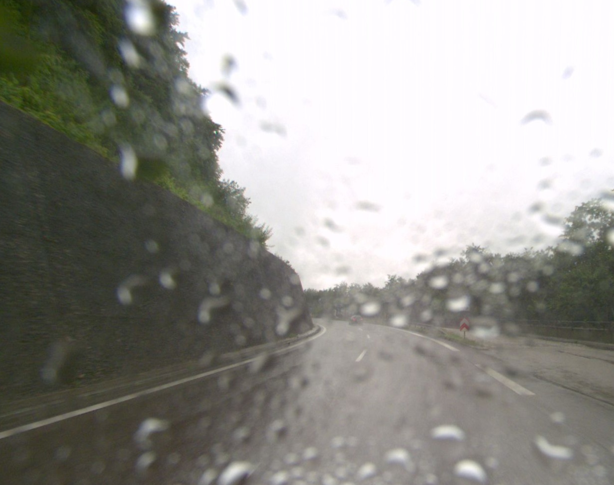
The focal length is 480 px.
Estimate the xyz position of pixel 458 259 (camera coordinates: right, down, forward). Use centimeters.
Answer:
(842, 90, 2566)

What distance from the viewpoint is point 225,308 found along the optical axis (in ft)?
70.0

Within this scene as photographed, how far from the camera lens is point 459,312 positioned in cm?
2534

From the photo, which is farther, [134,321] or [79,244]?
[134,321]

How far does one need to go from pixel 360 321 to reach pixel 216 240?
51655 millimetres

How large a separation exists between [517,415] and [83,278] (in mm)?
10577

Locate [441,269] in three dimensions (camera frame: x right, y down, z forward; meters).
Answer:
(7.61, 1.48, 26.04)

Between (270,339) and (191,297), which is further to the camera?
(270,339)

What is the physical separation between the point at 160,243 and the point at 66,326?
649cm

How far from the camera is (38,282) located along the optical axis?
11261 mm

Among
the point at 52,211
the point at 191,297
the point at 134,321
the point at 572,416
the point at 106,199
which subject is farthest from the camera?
the point at 191,297

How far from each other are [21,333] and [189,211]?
37.4 ft

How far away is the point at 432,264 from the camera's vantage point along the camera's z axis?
26089 millimetres

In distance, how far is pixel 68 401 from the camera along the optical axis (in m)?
9.73

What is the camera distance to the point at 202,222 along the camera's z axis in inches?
895

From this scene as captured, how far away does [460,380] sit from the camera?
24713mm

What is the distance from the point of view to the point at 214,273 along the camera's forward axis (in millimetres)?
21637

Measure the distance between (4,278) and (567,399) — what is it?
10.7 metres

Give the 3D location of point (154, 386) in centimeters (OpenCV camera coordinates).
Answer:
(-333, 328, 1160)

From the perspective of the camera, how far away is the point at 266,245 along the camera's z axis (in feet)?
115

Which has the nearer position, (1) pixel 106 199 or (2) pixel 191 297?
(1) pixel 106 199

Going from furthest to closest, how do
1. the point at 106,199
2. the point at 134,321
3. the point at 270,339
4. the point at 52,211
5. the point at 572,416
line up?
the point at 270,339, the point at 106,199, the point at 134,321, the point at 52,211, the point at 572,416

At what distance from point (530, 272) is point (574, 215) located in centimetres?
1038
